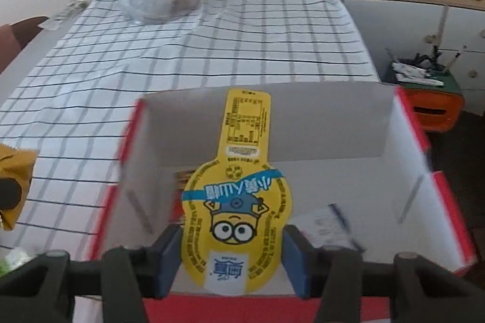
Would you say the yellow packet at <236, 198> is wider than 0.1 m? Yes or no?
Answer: no
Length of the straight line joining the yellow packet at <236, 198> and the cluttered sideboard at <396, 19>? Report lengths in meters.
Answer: 0.821 m
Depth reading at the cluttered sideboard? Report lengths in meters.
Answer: 0.776 m
